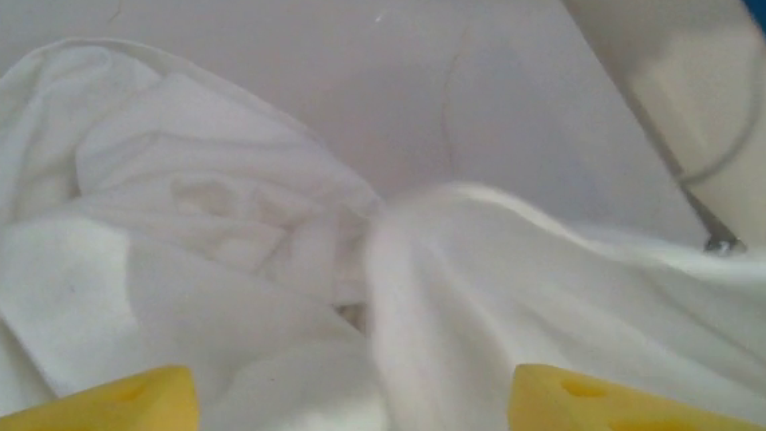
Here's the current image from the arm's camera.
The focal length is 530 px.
**How far away along the pointing direction is the cloth @ 125,217 from the gripper fingertips, in cm? A rough figure will do. Write numbers in words.**
thirteen centimetres

**For the cloth @ 125,217, what's the left/right correction for the gripper, in cm? A rough figure will do. Write numbers in words.**
ten centimetres left

